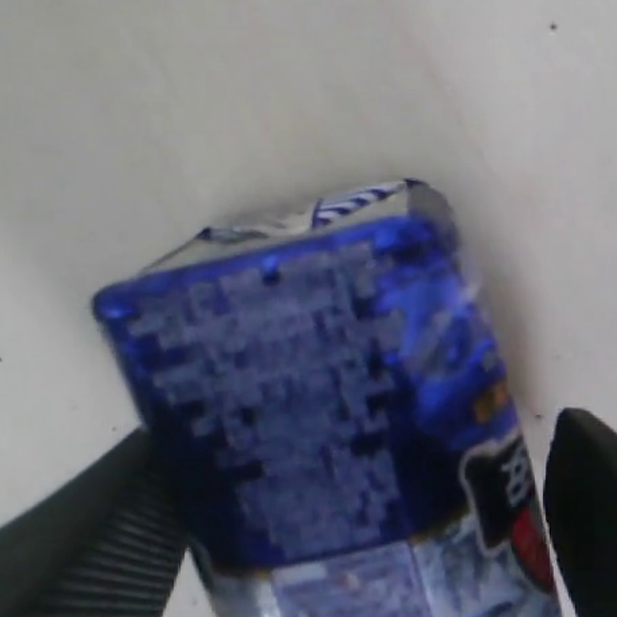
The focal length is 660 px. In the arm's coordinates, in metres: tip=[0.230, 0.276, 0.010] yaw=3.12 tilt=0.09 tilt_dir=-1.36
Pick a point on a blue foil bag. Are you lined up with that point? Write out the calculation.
Blue foil bag: pixel (307, 350)
Going straight down, the gripper lands at: (372, 455)
Offset right in the picture ≈ -0.009 m
Offset up in the picture ≈ 0.035 m
Picture right, in the arm's axes = (cos(yaw), sin(yaw)) = (cos(3.12), sin(3.12)) = (-1.000, 0.022)
Picture up, in the arm's axes = (-sin(yaw), cos(yaw)) = (-0.022, -1.000)
Move = offset right × picture right + offset up × picture up = -0.009 × (-1.000, 0.022) + 0.035 × (-0.022, -1.000) = (0.008, -0.035) m
New position = tip + move = (0.230, 0.276) + (0.008, -0.035) = (0.238, 0.241) m
Distance to move = √(0.008² + (-0.035)²) = 0.036 m
Lined up (within 0.02 m)? 0.036 ≥ 0.02, so no
